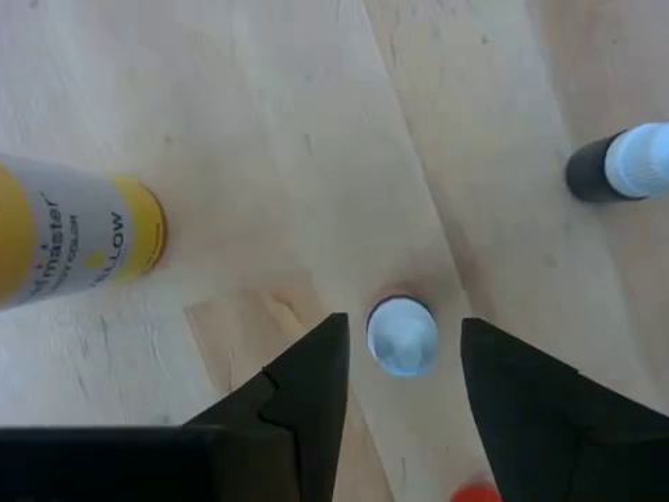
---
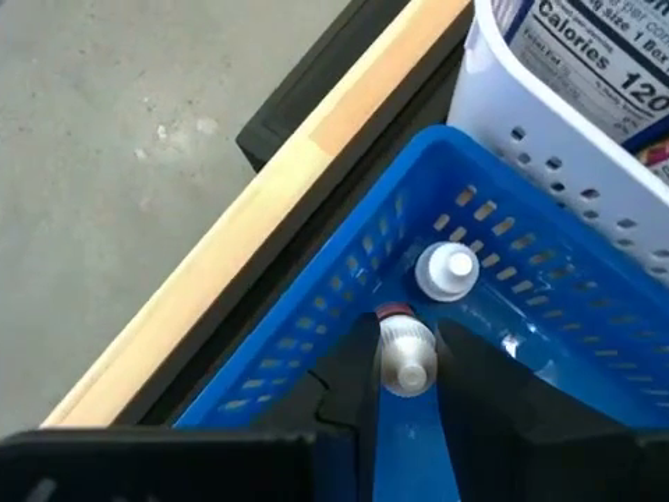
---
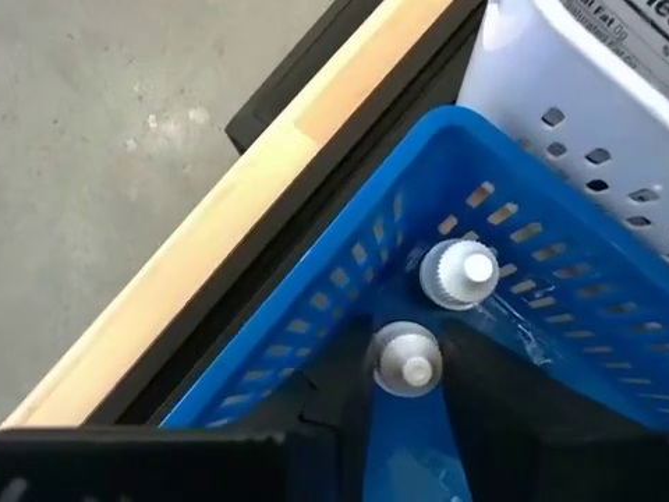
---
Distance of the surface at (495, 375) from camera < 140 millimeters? yep
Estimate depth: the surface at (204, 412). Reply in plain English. The camera is separated from the surface at (204, 412) by 85 millimeters.
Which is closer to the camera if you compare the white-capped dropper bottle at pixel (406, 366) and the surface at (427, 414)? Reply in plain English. Between the white-capped dropper bottle at pixel (406, 366) and the surface at (427, 414), the lens is nearest to the white-capped dropper bottle at pixel (406, 366).
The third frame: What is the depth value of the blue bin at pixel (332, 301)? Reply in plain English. The range from the camera to the blue bin at pixel (332, 301) is 105 millimeters.
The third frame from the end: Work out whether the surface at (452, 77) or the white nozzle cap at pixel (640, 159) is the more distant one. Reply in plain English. Of the two, the surface at (452, 77) and the white nozzle cap at pixel (640, 159), the farther is the surface at (452, 77).
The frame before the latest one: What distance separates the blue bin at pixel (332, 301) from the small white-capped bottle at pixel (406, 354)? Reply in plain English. Going straight from the blue bin at pixel (332, 301) to the small white-capped bottle at pixel (406, 354) covers 37 millimeters.
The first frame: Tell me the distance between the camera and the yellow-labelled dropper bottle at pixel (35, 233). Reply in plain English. Judging by eye, the yellow-labelled dropper bottle at pixel (35, 233) is 91 millimeters from the camera.
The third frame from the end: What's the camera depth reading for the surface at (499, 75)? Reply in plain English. The depth of the surface at (499, 75) is 136 millimeters.
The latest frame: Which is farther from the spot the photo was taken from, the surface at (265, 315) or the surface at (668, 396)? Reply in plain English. Of the surface at (265, 315) and the surface at (668, 396), the one with the larger depth is the surface at (668, 396).
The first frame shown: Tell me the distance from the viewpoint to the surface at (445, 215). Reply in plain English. Measured from the camera, the surface at (445, 215) is 140 millimeters away.
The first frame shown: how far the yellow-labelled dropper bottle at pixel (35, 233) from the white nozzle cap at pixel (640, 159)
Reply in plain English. The direct distance between the yellow-labelled dropper bottle at pixel (35, 233) and the white nozzle cap at pixel (640, 159) works out to 131 millimeters.
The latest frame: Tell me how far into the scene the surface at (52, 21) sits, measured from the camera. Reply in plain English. The z-distance from the camera to the surface at (52, 21) is 1051 millimeters.
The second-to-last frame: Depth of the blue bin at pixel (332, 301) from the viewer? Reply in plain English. Measured from the camera, the blue bin at pixel (332, 301) is 128 millimeters away.
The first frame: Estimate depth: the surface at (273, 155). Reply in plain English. The surface at (273, 155) sits 144 millimeters from the camera.
